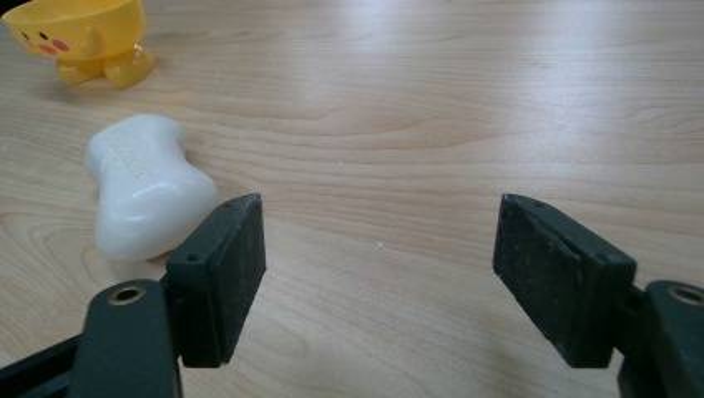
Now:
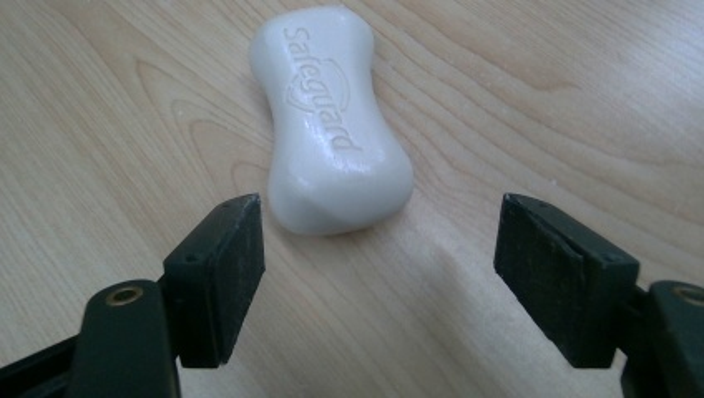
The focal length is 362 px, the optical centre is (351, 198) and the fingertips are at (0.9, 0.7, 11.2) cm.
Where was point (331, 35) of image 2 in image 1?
[138, 127]
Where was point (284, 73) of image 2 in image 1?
[102, 156]
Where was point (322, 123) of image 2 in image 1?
[129, 171]
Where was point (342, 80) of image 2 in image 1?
[146, 145]
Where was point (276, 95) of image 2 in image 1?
[98, 171]
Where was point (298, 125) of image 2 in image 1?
[111, 179]
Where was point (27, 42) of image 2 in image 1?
out of view
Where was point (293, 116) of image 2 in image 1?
[108, 176]
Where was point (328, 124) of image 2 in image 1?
[133, 170]
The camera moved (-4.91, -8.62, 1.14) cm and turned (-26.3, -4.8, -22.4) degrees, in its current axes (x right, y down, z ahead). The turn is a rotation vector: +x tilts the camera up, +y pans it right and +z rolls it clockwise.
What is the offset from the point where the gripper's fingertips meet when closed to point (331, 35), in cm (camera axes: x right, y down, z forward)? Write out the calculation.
Match in image 1: (138, 127)
Lens distortion: small
Corrected for the turn = (138, 127) rotated by (26.3, 4.8, 22.4) degrees = (212, -165)
Parallax in y = -165 - 35 = -200 px
Pixels from centre = -165 - 198 = -363 px
Depth = (focal length * move down - pixels from centre * move ahead) / parallax = (362 * (-8.62) - (-363) * 1.14) / (-200) = (-3120.44 - (-413.82)) / (-200) = -2706.62 / (-200) = 13.5 cm
Right of the camera = (x - centre x) * depth / focal length = (331 - 351) * 13.5 / 362 = -0.7 cm
Down from the camera = (y - centre y) * depth / focal length = (35 - 198) * 13.5 / 362 = -6.1 cm
From the fingertips = (right, down, depth) - fingertips = (-0.7, -6.1, 13.5) - (0.9, 0.7, 11.2) = (-1.6, -6.8, 2.3) cm
Between the fingers? no
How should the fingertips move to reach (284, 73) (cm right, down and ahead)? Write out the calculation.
Match in image 1: (102, 156)
Lens distortion: small
Corrected for the turn = (102, 156) rotated by (26.3, 4.8, 22.4) degrees = (166, -138)
Parallax in y = -138 - 73 = -211 px
Pixels from centre = -138 - 198 = -336 px
Depth = (focal length * move down - pixels from centre * move ahead) / parallax = (362 * (-8.62) - (-336) * 1.14) / (-211) = (-3120.44 - (-383.04)) / (-211) = -2737.4 / (-211) = 13.0 cm
Right of the camera = (x - centre x) * depth / focal length = (284 - 351) * 13.0 / 362 = -2.4 cm
Down from the camera = (y - centre y) * depth / focal length = (73 - 198) * 13.0 / 362 = -4.5 cm
From the fingertips = (right, down, depth) - fingertips = (-2.4, -4.5, 13.0) - (0.9, 0.7, 11.2) = (-3.3, -5.2, 1.8) cm
Between the fingers? no
